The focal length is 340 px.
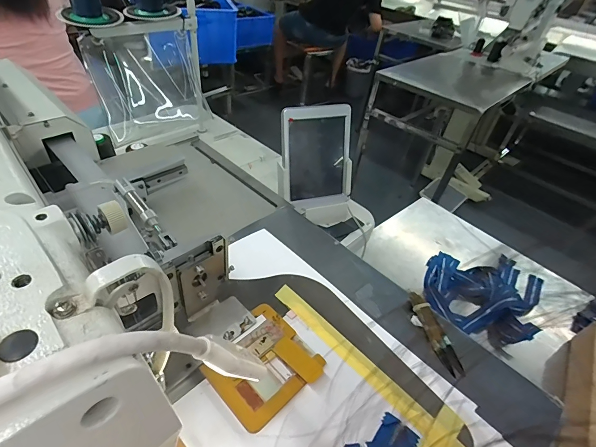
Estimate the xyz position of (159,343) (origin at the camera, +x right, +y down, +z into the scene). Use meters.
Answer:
(-0.059, 0.051, 0.143)

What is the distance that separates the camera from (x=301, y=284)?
19.13 inches

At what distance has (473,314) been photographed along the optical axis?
2.637ft

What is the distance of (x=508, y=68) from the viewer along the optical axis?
1901 millimetres

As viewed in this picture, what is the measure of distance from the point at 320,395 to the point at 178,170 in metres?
0.409

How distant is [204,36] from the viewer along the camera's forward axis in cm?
135.2

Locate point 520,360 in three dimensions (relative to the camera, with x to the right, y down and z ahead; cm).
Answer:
(46.9, 29.0, 75.5)

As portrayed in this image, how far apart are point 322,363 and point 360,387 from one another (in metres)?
0.048

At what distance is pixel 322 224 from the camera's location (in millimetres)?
779

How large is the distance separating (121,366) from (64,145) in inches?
23.61

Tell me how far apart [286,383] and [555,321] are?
0.762m

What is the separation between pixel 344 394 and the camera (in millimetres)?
386

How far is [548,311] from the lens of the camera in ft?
2.827

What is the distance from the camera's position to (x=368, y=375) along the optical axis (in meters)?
0.404

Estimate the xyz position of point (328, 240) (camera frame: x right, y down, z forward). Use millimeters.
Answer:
(48, 27, 556)

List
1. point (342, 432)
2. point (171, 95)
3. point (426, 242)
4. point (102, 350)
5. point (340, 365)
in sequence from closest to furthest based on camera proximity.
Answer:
point (102, 350) < point (342, 432) < point (340, 365) < point (171, 95) < point (426, 242)

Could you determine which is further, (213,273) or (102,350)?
(213,273)

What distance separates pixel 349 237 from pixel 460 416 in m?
0.422

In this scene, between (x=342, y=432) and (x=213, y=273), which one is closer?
(x=342, y=432)

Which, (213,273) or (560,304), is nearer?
(213,273)

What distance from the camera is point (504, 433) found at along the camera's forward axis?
1.245ft

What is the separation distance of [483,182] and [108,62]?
237.2 cm

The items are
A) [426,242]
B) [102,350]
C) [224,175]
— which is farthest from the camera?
[426,242]
